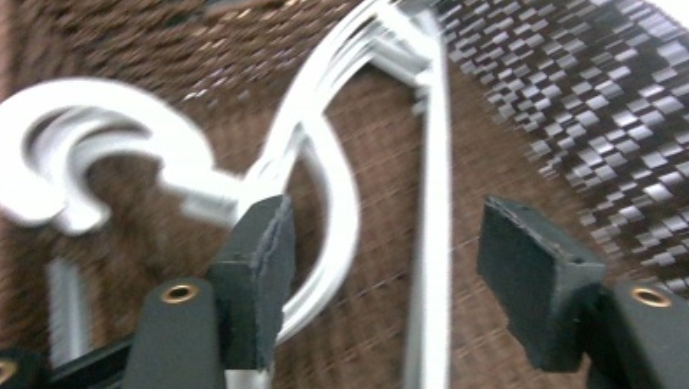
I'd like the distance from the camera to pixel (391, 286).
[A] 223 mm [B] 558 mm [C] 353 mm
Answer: A
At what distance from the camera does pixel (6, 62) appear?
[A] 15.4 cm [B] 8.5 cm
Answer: A
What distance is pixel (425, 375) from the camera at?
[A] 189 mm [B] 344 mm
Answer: A
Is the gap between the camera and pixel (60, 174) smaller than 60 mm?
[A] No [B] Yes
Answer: A
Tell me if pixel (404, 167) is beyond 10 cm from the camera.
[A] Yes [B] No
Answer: A
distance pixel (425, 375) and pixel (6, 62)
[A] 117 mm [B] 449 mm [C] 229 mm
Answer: C
